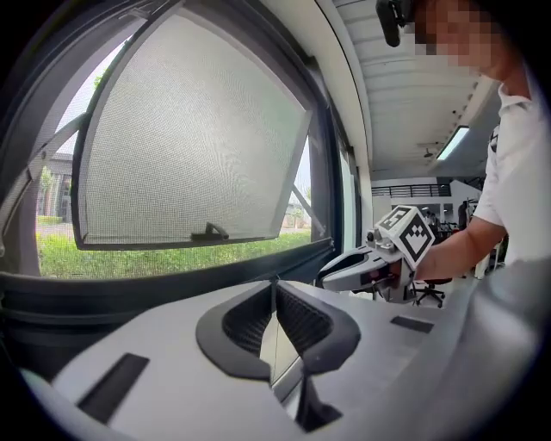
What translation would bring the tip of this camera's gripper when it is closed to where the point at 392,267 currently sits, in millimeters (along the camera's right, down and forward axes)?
(164, 17, 35)

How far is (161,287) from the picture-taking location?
0.301 feet

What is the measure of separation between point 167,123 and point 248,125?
286 millimetres

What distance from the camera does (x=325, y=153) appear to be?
57.8cm

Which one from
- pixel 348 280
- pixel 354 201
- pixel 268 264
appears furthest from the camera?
pixel 354 201

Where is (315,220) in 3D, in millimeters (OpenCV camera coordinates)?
(199, 5, 608)

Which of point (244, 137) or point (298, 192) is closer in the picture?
point (244, 137)

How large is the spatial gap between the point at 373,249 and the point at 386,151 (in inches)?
134.20

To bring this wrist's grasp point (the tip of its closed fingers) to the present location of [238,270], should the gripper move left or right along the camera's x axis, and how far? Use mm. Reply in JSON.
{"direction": "left", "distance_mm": 57}

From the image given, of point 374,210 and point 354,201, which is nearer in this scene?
point 354,201

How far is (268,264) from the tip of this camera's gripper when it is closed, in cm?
10.6

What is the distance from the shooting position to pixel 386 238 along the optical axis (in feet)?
0.563

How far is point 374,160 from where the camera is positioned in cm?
265.0

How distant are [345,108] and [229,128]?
1663mm

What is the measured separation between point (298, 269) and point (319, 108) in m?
0.810

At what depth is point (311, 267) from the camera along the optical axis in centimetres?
35.2

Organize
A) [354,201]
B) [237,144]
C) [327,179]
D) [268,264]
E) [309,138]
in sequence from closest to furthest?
[268,264] → [237,144] → [327,179] → [309,138] → [354,201]

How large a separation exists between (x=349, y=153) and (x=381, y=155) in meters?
1.269

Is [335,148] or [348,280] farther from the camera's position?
[335,148]

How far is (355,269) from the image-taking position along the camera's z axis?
0.174 metres

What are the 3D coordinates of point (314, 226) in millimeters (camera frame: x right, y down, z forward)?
(196, 35, 614)

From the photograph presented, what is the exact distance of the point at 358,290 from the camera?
0.165 metres

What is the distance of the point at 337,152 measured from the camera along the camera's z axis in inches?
22.65

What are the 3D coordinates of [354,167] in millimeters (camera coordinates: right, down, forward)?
(1423, -916, 2016)

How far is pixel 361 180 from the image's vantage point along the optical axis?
2651mm

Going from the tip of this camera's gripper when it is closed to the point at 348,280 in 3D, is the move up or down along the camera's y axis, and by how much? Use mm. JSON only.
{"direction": "down", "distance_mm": 39}

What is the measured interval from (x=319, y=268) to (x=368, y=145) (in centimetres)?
271.6
